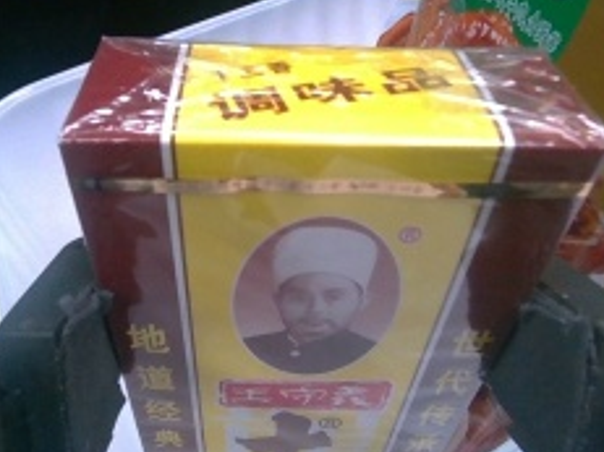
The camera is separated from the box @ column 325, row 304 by 0.070m.
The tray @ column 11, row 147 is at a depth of 0.161m.
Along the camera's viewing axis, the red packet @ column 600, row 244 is 0.107m out.
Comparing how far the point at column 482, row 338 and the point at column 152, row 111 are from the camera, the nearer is the point at column 152, row 111.
